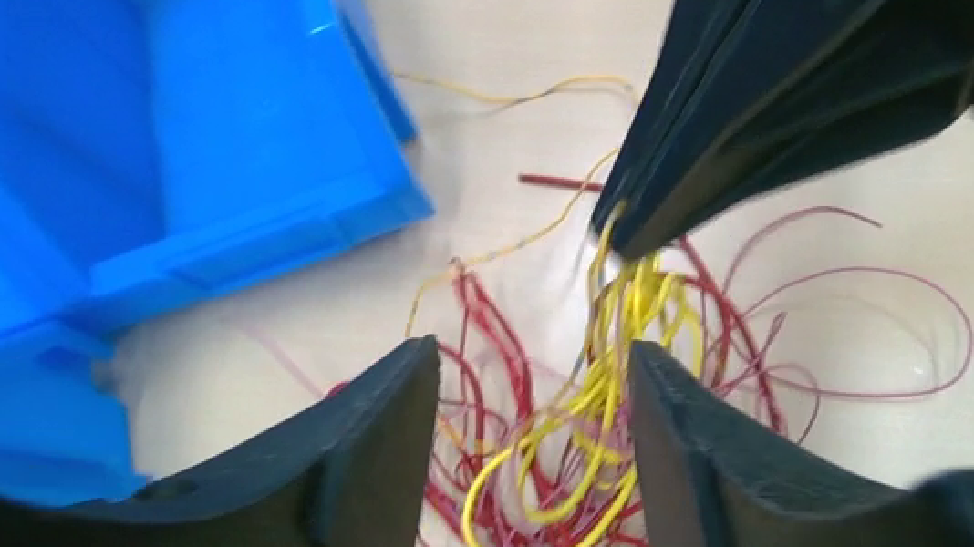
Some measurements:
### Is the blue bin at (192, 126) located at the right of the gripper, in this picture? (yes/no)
No.

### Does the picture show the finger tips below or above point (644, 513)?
In the picture, the finger tips are above point (644, 513).

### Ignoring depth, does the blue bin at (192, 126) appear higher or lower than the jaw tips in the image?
The blue bin at (192, 126) is higher in the image.

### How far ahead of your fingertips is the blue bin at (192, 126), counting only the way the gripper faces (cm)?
It's 22.0 centimeters.

